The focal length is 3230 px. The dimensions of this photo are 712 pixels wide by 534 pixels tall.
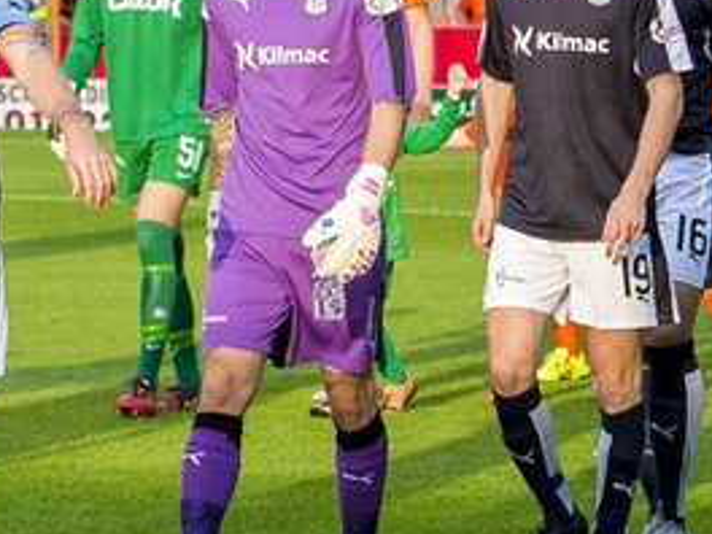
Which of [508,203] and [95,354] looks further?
[95,354]

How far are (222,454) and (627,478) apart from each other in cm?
130

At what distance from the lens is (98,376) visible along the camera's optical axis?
15.4 m

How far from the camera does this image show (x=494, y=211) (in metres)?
10.0

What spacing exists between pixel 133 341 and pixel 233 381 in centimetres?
775

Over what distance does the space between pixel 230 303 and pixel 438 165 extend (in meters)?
19.2

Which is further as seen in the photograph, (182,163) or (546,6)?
(182,163)

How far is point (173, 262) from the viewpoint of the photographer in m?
14.1

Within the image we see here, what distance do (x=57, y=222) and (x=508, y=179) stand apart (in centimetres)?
1416

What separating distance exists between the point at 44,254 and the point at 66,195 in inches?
172

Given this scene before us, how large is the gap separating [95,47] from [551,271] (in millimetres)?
5452

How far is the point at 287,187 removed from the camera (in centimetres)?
914

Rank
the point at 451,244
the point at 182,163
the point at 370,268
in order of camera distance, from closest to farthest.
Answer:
the point at 370,268 → the point at 182,163 → the point at 451,244

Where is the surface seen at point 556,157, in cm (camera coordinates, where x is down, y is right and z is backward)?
(-32, 59, -942)

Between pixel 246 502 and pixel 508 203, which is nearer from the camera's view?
pixel 508 203

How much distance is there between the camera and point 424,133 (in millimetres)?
11569

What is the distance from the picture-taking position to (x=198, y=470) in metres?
9.05

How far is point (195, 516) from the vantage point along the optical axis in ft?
29.6

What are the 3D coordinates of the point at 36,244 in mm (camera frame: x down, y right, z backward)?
(-157, -2185, -22037)

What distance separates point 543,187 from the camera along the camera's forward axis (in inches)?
372

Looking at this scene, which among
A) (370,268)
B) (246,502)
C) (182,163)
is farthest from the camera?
(182,163)

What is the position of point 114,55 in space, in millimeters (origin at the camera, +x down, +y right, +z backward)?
(-946, -1078, -14401)

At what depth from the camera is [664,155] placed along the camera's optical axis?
30.3ft
